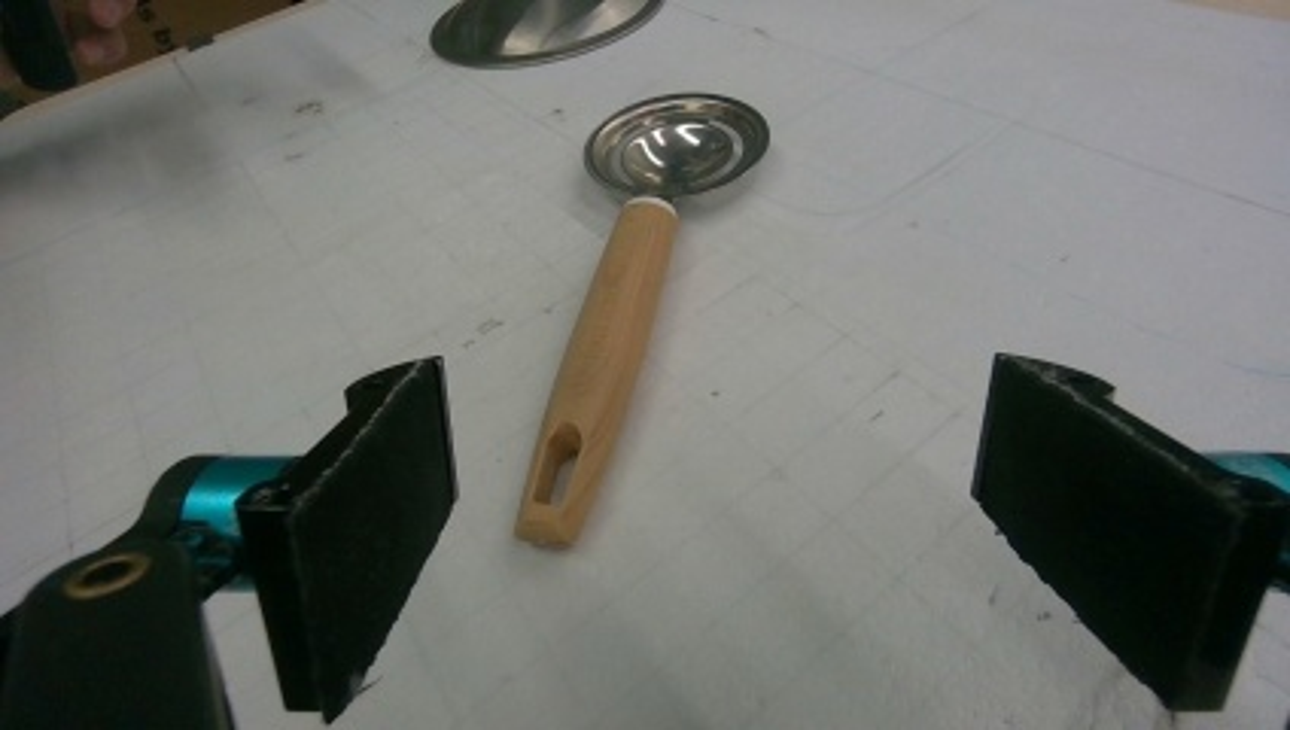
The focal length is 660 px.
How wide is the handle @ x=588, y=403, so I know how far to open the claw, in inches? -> 0.8 in.
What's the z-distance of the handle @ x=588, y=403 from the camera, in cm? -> 17.7 cm.
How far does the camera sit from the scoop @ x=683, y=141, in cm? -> 27.4 cm.
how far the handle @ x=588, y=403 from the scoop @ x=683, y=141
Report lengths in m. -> 0.144 m.
